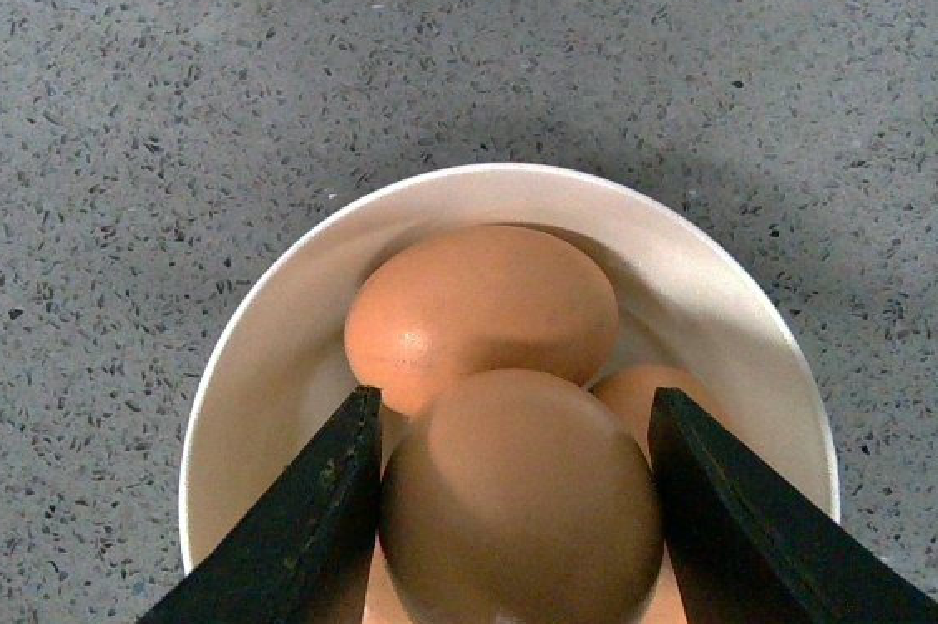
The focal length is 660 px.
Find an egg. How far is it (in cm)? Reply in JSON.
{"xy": [477, 299], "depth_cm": 12.9}
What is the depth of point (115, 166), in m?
0.175
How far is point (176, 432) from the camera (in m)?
0.163
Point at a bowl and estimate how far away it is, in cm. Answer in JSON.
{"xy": [696, 312], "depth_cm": 13.9}
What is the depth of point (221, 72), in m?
0.180
